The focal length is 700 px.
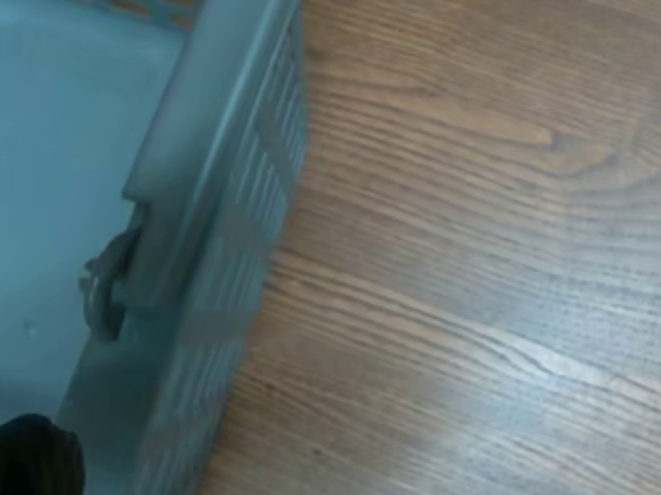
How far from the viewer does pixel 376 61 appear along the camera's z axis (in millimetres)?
418

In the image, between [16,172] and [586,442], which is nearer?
[586,442]

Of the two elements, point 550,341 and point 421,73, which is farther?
point 421,73

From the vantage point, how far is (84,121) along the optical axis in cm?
40.9

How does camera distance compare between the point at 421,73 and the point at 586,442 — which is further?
the point at 421,73

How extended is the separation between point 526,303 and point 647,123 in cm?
13.1

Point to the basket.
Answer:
(217,148)

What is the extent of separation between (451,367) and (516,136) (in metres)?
0.140

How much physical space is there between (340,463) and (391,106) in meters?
0.208

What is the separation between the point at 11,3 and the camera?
0.417 meters

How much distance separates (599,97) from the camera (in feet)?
1.314

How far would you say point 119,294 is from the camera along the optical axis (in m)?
0.150

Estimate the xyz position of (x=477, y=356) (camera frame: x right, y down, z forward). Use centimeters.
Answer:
(8.4, 6.2, 39.0)

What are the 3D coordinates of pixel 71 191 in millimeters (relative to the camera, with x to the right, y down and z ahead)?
(-143, -32, 404)

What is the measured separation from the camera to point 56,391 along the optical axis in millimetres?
391

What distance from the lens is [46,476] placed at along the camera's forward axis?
97 mm

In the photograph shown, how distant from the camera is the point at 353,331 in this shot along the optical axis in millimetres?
399
